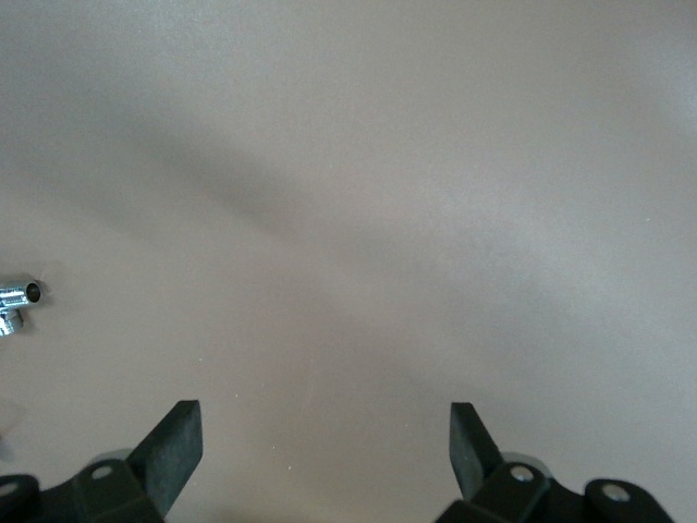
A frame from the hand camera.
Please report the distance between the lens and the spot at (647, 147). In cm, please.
30.5 cm

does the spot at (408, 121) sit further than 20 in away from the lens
no

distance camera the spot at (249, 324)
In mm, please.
328 mm

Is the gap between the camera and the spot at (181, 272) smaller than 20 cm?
no

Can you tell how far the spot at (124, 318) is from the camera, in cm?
32.2 cm

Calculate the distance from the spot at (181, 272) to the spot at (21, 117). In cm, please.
14.3 cm

